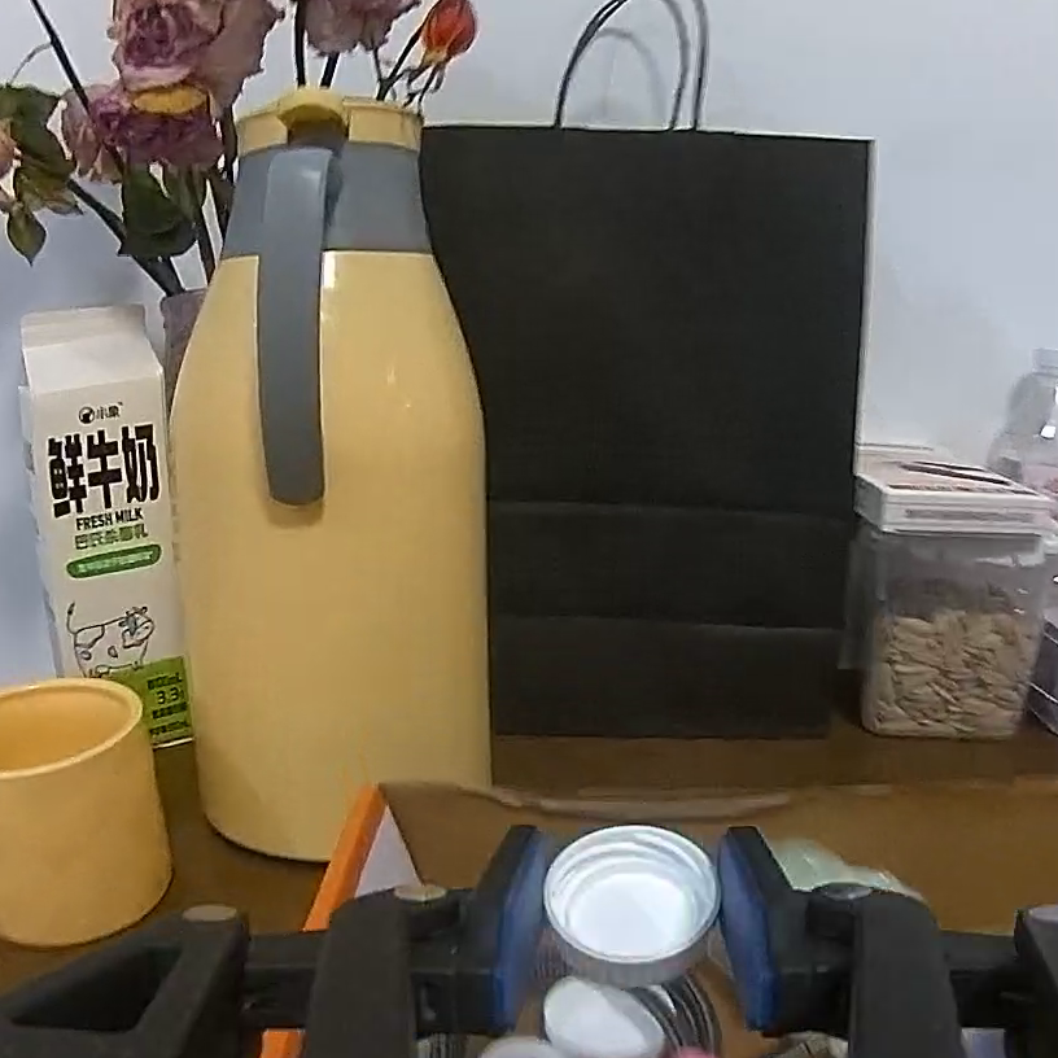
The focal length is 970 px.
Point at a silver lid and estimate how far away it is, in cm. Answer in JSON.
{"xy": [633, 901], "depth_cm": 12.7}
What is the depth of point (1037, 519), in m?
0.48
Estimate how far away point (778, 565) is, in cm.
51.2
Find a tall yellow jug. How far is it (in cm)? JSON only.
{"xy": [341, 549], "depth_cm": 35.4}
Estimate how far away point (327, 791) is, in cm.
38.1
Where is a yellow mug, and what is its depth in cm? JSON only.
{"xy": [44, 825], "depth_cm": 29.9}
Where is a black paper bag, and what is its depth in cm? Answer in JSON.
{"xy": [668, 420], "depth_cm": 49.6}
